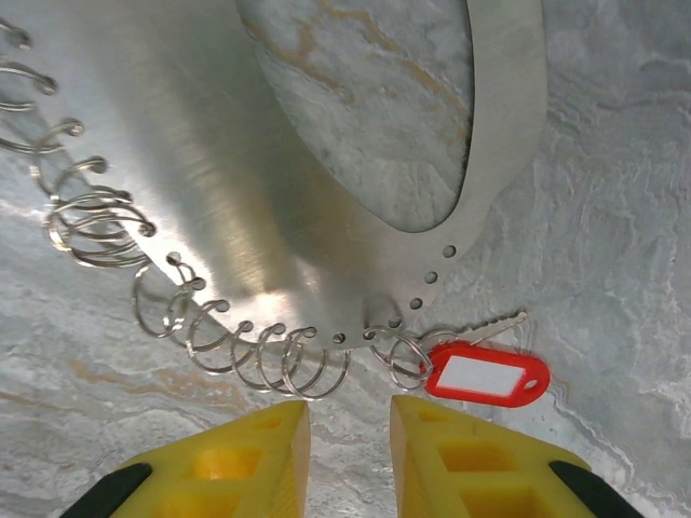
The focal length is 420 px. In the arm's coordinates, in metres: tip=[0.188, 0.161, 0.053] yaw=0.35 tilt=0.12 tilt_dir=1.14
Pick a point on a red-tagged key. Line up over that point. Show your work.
Red-tagged key: at (471, 372)
Spot straight below the gripper: (338, 324)
Error right in the picture ≈ 0.046 m
Error up in the picture ≈ -0.023 m
Picture right, in the arm's axes = (cos(yaw), sin(yaw)) = (cos(0.35), sin(0.35)) = (0.939, 0.343)
Picture up, in the arm's axes = (-sin(yaw), cos(yaw)) = (-0.343, 0.939)
Move = error right × picture right + error up × picture up = 0.046 × (0.939, 0.343) + (-0.023) × (-0.343, 0.939) = (0.051, -0.006) m
New position = tip + move = (0.188, 0.161) + (0.051, -0.006) = (0.239, 0.155) m
Length of the move = √(0.051² + (-0.006)²) = 0.051 m
Lined up to begin with (within 0.02 m)? 0.051 ≥ 0.02, so no
